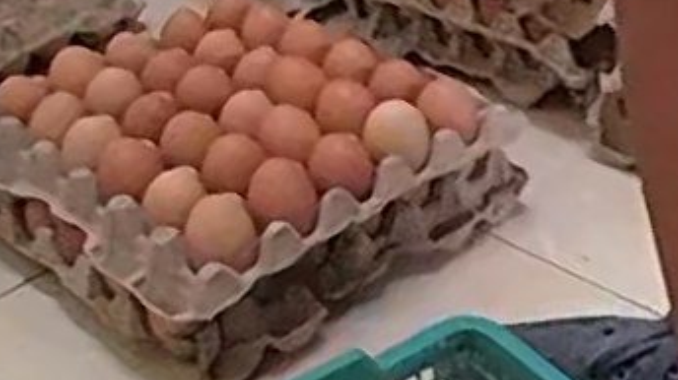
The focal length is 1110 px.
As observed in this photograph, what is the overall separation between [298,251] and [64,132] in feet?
0.657

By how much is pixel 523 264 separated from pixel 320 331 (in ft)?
0.521

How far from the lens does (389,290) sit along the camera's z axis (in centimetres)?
73.8

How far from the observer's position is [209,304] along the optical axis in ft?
2.050

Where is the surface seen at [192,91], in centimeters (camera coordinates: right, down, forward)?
(-10.5, -7.1, 79.3)

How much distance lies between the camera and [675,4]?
0.272 m

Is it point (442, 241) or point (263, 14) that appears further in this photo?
point (263, 14)

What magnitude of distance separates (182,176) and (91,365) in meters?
0.133

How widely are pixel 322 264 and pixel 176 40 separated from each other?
0.837ft

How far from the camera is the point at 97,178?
0.700m

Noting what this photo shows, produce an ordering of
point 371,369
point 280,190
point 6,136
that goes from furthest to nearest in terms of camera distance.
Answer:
point 6,136, point 280,190, point 371,369

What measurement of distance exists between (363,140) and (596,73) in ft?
0.722

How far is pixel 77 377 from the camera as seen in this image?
69.3 cm

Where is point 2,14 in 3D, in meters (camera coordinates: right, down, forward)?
(-0.332, -0.173, 1.082)

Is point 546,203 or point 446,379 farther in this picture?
point 546,203

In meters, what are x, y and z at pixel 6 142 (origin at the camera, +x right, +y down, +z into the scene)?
(-0.232, -0.033, 0.766)

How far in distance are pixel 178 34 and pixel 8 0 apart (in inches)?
12.31

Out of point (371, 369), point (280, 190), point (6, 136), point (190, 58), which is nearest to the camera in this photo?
point (371, 369)

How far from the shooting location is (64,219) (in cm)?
72.3

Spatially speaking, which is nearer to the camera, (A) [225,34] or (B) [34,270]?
(B) [34,270]

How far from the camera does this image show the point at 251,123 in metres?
0.733

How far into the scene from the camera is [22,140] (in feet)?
2.501

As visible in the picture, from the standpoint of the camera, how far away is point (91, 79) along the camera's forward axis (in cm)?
79.8
